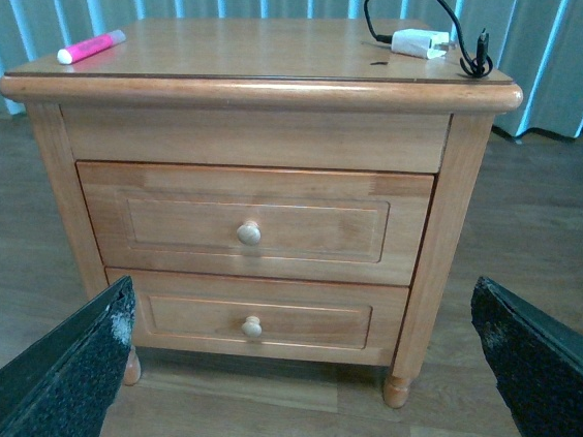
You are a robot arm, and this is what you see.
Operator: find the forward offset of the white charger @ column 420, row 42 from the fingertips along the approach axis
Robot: ~36.2 centimeters.
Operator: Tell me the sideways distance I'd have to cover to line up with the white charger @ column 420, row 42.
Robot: Right: 15.1 centimeters.
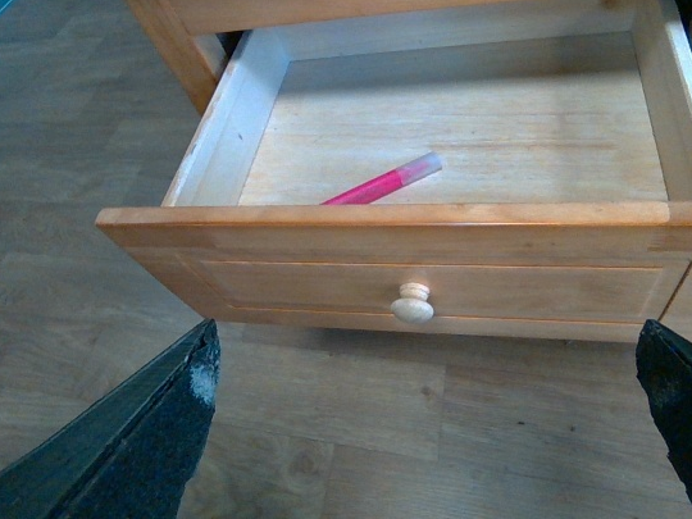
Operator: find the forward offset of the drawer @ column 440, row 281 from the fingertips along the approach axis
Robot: ~16.3 centimeters.
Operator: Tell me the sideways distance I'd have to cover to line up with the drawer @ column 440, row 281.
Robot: Right: 2.9 centimeters.
